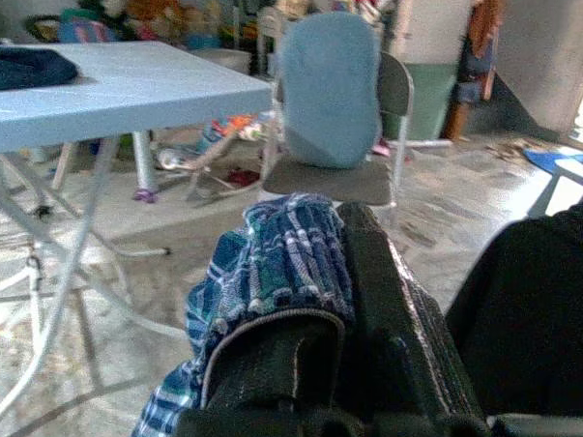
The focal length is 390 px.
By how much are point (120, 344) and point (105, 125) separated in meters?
0.74

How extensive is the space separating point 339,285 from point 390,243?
0.02 meters

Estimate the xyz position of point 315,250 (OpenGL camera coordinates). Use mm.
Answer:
(4, -6, -68)

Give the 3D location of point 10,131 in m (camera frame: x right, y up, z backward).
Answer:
(-0.351, 0.108, -0.484)

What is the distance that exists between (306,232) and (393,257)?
0.02 metres

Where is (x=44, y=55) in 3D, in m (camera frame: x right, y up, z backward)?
(-0.406, 0.268, -0.636)

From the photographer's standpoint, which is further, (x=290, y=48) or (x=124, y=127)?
(x=290, y=48)

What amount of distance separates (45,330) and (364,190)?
81.7 centimetres

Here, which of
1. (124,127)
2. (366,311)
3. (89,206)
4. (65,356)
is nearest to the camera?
(366,311)

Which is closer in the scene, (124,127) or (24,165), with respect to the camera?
(124,127)

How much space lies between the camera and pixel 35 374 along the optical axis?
85.9 centimetres

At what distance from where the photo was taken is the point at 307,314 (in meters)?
0.06

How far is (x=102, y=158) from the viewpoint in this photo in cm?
73.5

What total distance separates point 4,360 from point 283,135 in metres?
0.96

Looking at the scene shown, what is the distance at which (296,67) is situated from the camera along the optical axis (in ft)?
3.76

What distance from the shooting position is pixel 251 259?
6.9cm

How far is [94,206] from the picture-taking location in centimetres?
78.0

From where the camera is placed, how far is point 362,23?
1116 millimetres

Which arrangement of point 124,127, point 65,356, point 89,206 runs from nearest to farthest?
point 124,127, point 89,206, point 65,356

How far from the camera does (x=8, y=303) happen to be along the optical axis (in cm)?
116.3

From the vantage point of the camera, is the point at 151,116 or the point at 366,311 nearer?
the point at 366,311

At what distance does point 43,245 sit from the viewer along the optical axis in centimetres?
78.8
